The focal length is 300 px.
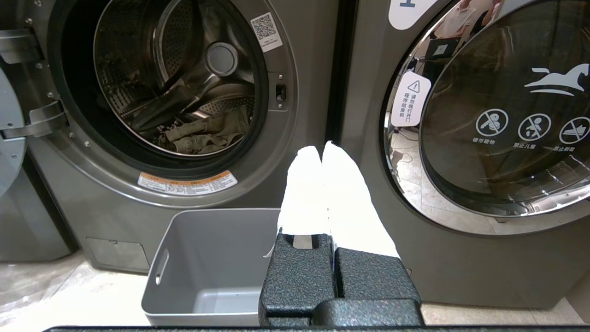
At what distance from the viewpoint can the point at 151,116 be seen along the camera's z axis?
947 millimetres

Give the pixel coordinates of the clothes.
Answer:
(207, 133)

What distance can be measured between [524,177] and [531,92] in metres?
0.186

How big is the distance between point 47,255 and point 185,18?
855mm

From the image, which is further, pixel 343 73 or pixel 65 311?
pixel 65 311

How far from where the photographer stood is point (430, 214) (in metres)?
0.652

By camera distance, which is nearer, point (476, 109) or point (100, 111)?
point (476, 109)

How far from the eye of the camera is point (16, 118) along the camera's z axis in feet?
1.854

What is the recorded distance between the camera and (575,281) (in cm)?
76.2

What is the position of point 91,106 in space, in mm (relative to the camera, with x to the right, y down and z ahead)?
(-468, -134, 678)

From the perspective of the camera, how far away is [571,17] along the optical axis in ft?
1.492

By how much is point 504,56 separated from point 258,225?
1.961ft

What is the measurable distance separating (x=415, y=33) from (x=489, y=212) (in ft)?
1.357

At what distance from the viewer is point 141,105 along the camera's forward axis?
917 mm

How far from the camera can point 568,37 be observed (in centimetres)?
47.0

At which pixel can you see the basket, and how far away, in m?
[207,268], 0.794 m

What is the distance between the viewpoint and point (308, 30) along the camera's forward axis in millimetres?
514

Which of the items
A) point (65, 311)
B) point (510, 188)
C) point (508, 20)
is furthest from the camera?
point (65, 311)

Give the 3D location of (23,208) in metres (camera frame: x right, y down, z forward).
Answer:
(-0.723, 0.114, 0.785)
